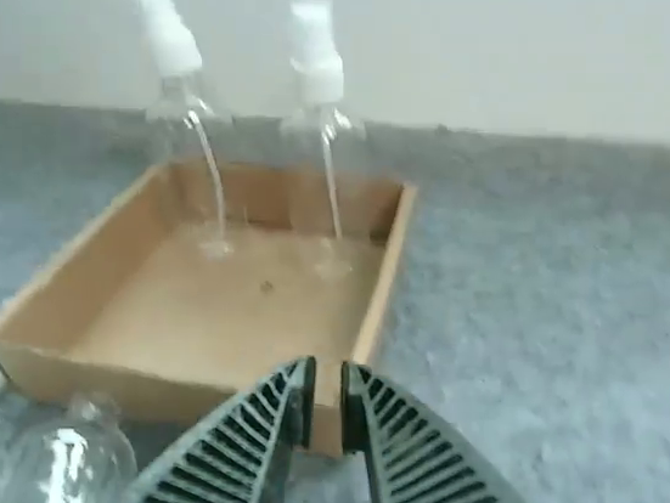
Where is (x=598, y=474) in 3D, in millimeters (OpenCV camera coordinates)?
(102, 87, 206)

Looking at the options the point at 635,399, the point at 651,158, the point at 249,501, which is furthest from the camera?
the point at 651,158

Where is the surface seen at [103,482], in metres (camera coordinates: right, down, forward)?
(-0.085, 0.085, 0.205)

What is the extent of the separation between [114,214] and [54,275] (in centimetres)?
5.0

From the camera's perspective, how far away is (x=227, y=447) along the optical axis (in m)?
0.092

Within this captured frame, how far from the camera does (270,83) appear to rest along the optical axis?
45.3 cm

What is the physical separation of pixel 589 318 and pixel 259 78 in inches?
12.37

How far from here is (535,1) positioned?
0.375 meters

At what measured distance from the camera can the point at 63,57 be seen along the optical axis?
1.573 ft

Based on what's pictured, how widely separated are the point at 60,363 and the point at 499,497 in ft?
0.620

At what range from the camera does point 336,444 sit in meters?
0.208

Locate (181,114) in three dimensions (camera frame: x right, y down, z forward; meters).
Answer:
(-0.073, -0.066, 0.271)

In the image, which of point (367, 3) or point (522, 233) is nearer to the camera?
point (522, 233)

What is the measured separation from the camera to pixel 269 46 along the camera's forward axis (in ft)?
1.429

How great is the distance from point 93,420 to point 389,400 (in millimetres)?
159

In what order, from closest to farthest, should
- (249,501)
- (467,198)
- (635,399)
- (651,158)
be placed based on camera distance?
(249,501)
(635,399)
(467,198)
(651,158)

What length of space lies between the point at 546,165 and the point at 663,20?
0.397 feet

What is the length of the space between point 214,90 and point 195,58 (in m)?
0.217

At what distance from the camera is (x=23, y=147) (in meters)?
0.417

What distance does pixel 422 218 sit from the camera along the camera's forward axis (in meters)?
0.339

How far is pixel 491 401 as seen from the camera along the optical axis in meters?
0.234

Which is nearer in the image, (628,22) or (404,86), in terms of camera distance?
(628,22)

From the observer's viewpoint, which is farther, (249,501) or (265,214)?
(265,214)
